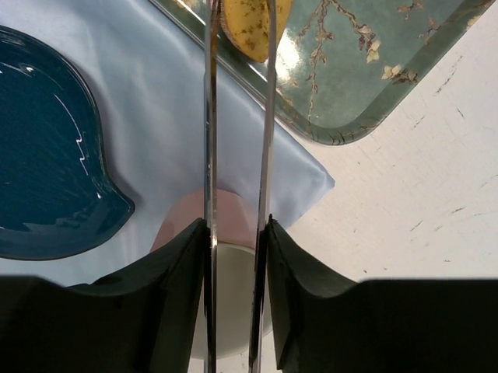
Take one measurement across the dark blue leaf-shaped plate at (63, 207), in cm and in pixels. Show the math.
Real span ≈ 14.3 cm
Edges: (67, 61), (67, 256)
Apparent span = 256 - 61 = 195 px
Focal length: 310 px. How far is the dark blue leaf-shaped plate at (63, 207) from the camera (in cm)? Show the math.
Depth = focal length * real span / apparent span = 310 * 14.3 / 195 = 22.7 cm
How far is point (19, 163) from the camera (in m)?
0.21
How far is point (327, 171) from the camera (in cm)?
26.8
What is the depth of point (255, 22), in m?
0.18
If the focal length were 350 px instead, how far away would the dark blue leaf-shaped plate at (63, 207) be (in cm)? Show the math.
Depth = focal length * real span / apparent span = 350 * 14.3 / 195 = 25.7 cm
